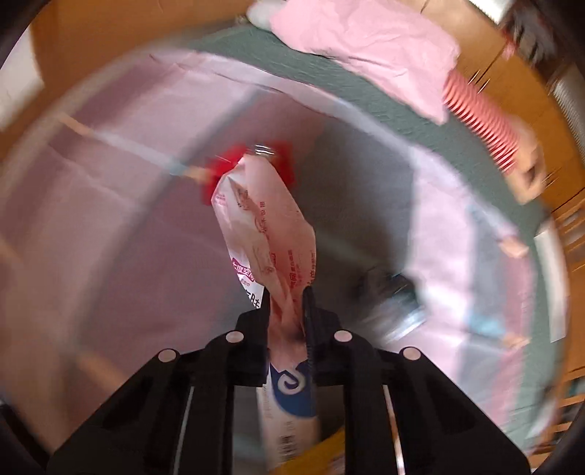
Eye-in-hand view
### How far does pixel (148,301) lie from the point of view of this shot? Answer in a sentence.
In camera coordinates, pixel (148,301) has a depth of 15.1 cm.

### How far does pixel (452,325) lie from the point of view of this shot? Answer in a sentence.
In camera coordinates, pixel (452,325) has a depth of 20.6 cm.

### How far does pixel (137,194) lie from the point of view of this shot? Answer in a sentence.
In camera coordinates, pixel (137,194) has a depth of 18.1 cm.

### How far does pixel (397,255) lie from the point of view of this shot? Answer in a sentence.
In camera coordinates, pixel (397,255) has a depth of 22.2 cm.

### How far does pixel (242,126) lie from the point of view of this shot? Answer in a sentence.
In camera coordinates, pixel (242,126) has a depth of 24.3 cm.

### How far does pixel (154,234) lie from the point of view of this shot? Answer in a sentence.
In camera coordinates, pixel (154,234) has a depth of 17.2 cm.

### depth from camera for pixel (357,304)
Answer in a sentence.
Pixel (357,304) has a depth from the camera of 19.1 cm.

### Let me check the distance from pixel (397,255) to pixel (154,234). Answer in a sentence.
The distance from pixel (397,255) to pixel (154,234) is 24.2 cm.

